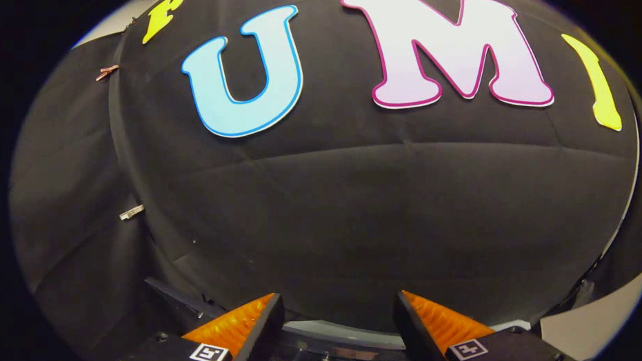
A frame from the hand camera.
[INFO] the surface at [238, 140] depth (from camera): 474 millimetres
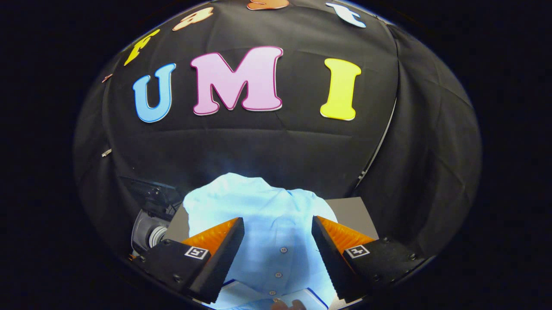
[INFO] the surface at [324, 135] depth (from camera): 536 millimetres
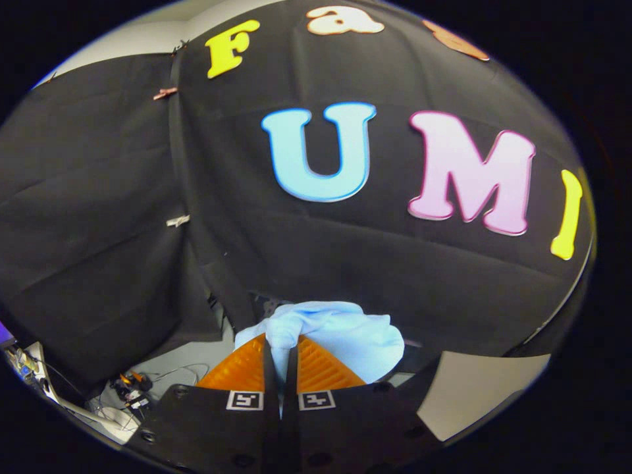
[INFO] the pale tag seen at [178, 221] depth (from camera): 858 millimetres
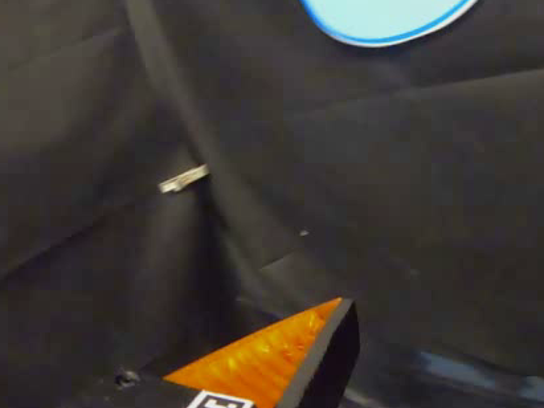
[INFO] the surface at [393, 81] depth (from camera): 481 millimetres
